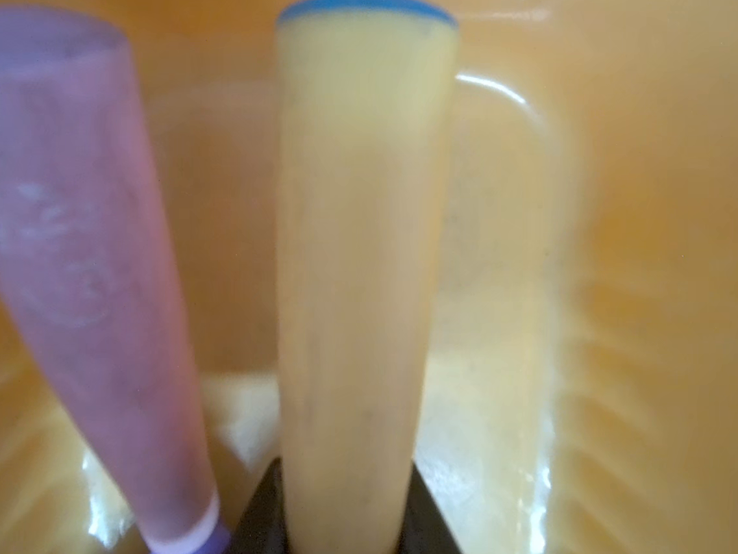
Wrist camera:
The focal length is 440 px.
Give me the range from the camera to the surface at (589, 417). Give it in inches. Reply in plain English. The surface at (589, 417) appears at a camera distance of 5.1 inches.
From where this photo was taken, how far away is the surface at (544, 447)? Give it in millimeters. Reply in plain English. The surface at (544, 447) sits 138 millimeters from the camera.
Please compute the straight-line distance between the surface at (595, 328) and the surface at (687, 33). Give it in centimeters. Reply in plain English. Measured point to point, the surface at (595, 328) and the surface at (687, 33) are 7.2 centimeters apart.
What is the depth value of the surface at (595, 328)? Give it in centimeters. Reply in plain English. Seen from the camera, the surface at (595, 328) lies at a depth of 12.3 centimeters.
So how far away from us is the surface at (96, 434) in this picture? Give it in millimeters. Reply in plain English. The surface at (96, 434) has a depth from the camera of 91 millimeters.
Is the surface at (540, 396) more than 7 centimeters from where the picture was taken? Yes
